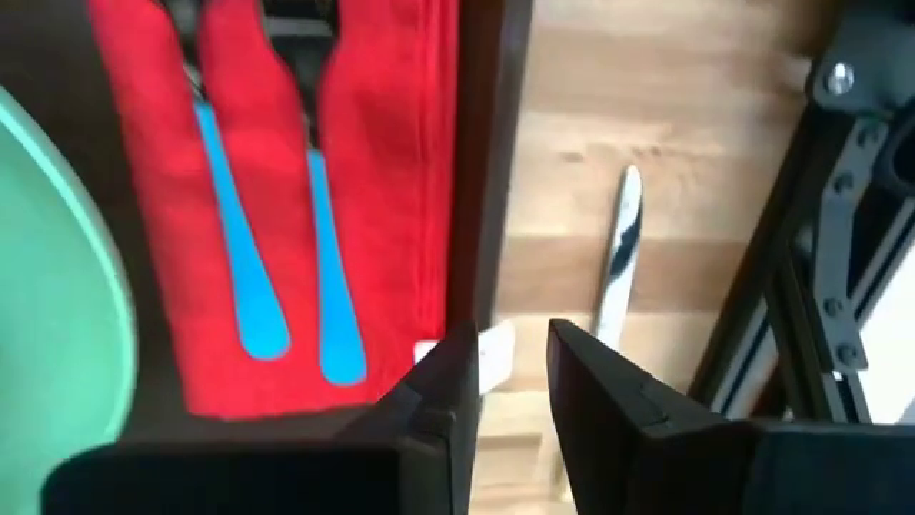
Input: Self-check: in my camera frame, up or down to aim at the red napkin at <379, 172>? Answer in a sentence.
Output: The gripper, to aim squarely at the red napkin at <379, 172>, must move in the image up.
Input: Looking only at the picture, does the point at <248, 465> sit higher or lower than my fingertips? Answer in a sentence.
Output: In the picture, the point at <248, 465> appears lower than the fingertips.
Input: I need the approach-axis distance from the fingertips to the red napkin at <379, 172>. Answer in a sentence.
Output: In the pointing direction, the distance still to close between the jaws and the red napkin at <379, 172> is 3.3 in.
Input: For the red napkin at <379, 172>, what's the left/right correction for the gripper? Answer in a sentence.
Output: I need to move sideways to line up with the red napkin at <379, 172>, and the move is 1.7 in left.
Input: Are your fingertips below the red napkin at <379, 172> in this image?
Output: Yes.
